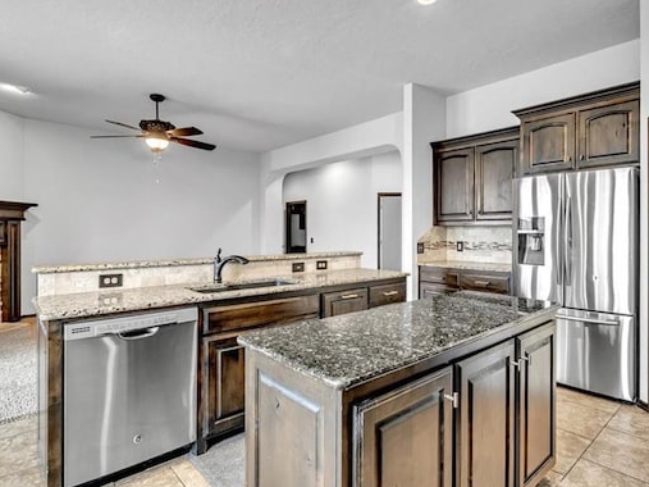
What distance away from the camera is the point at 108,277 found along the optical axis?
256 cm

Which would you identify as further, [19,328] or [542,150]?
[19,328]

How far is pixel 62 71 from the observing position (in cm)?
414

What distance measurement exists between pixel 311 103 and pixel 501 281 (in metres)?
3.13

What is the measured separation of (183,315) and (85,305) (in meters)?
0.46

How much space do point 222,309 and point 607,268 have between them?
2.82m

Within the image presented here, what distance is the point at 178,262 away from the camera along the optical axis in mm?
2846

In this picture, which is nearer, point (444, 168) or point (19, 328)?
point (444, 168)

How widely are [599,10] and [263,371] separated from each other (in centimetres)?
345

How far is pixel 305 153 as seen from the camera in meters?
7.11

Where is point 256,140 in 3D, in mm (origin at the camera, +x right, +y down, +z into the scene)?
(-1181, -1830, 7063)

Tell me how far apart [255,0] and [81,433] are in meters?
2.84

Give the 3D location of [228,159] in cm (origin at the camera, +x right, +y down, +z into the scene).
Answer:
(-187, -166, 790)

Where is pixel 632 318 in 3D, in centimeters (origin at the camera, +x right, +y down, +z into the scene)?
(229, 56, 274)

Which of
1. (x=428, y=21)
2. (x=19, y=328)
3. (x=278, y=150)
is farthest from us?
(x=278, y=150)

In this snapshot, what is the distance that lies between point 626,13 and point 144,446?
435 centimetres

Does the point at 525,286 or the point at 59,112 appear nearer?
the point at 525,286

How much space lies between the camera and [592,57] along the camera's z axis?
344 centimetres

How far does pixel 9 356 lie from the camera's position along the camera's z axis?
4.28 metres

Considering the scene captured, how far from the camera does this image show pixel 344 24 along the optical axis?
3098 mm

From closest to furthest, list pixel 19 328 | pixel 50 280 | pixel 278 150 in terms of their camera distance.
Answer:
pixel 50 280 → pixel 19 328 → pixel 278 150

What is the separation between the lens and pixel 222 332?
2375 millimetres

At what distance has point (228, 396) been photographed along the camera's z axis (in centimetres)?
242
